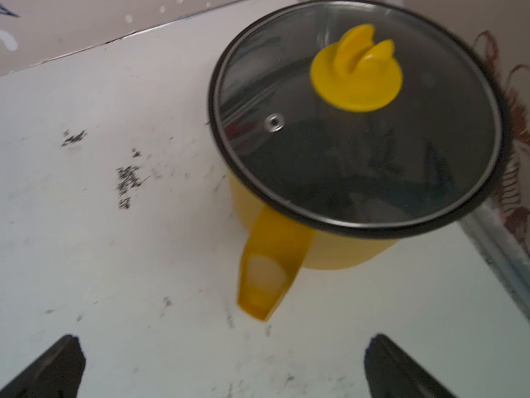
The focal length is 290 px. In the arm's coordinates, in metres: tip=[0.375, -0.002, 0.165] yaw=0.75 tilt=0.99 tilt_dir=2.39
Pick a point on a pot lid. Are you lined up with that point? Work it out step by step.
Pot lid: pixel (305, 153)
Going straight down, the gripper lands at: (243, 359)
Gap right in the image ≈ 0.040 m
Gap up in the image ≈ 0.090 m
Image right, in the arm's axes = (cos(yaw), sin(yaw)) = (cos(0.75), sin(0.75)) = (0.732, 0.682)
Image up, in the arm's axes = (-sin(yaw), cos(yaw)) = (-0.682, 0.732)
Move = gap right × image right + gap up × image up = 0.040 × (0.732, 0.682) + 0.090 × (-0.682, 0.732) = (-0.032, 0.093) m
Target = tip + move = (0.375, -0.002) + (-0.032, 0.093) = (0.343, 0.091) m
Distance to move = √((-0.032)² + 0.093²) = 0.098 m
Lined up (within 0.02 m)? 0.098 ≥ 0.02, so no
